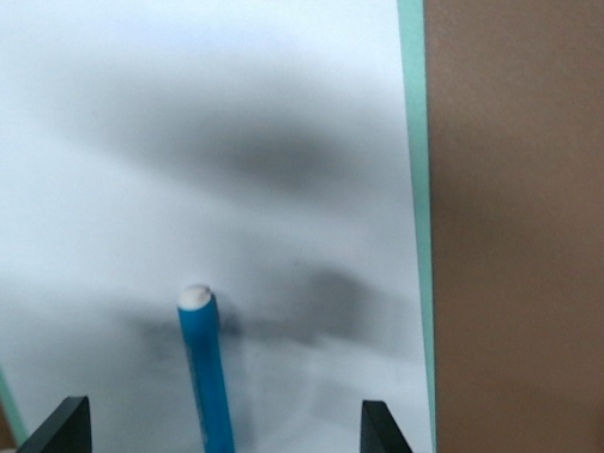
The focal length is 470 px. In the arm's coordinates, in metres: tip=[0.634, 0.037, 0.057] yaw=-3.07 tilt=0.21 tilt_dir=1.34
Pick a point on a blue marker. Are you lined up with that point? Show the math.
Blue marker: at (198, 309)
Going straight down, the gripper lands at: (243, 332)
Gap right in the picture ≈ -0.019 m
Gap up in the picture ≈ 0.016 m
Picture right, in the arm's axes = (cos(yaw), sin(yaw)) = (cos(-3.07), sin(-3.07)) = (-0.997, -0.072)
Picture up, in the arm's axes = (-sin(yaw), cos(yaw)) = (0.072, -0.997)
Move = gap right · picture right + gap up · picture up = -0.019 · (-0.997, -0.072) + 0.016 · (0.072, -0.997) = (0.020, -0.015) m
Goal = tip + move = (0.634, 0.037) + (0.020, -0.015) = (0.654, 0.022) m
Distance to move = √(0.020² + (-0.015)²) = 0.025 m
Lined up (within 0.02 m)? 0.025 ≥ 0.02, so no
